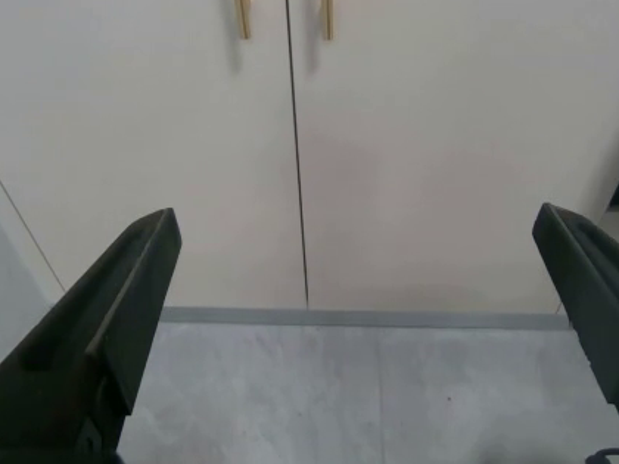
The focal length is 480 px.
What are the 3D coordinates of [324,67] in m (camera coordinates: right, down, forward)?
(0.016, -0.164, 0.485)

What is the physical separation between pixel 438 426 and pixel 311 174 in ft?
1.42

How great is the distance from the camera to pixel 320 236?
0.65 m

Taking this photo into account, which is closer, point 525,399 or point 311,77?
point 311,77

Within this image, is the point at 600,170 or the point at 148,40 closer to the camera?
the point at 148,40

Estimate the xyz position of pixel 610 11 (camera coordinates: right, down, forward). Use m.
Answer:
(0.272, -0.199, 0.431)

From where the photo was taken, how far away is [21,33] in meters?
0.48

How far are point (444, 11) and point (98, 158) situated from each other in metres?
0.41

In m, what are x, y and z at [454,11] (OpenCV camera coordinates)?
(0.132, -0.201, 0.440)

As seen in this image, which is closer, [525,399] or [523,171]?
[523,171]

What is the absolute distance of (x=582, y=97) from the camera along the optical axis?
19.23 inches

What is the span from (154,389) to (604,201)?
0.71 meters

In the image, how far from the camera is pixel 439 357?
0.80 meters

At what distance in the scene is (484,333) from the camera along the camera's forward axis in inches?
32.67

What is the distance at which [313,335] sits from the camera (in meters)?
0.85

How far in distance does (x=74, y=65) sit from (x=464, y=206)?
461mm

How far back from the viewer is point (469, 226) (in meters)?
0.62

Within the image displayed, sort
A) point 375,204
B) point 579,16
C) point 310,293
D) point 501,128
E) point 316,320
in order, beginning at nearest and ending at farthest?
point 579,16 < point 501,128 < point 375,204 < point 310,293 < point 316,320

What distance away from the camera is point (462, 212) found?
0.60 metres

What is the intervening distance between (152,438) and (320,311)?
12.44 inches

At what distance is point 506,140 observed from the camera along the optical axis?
52.8cm

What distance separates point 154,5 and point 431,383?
64.7 centimetres

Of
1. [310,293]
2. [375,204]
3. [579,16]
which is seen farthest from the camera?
[310,293]
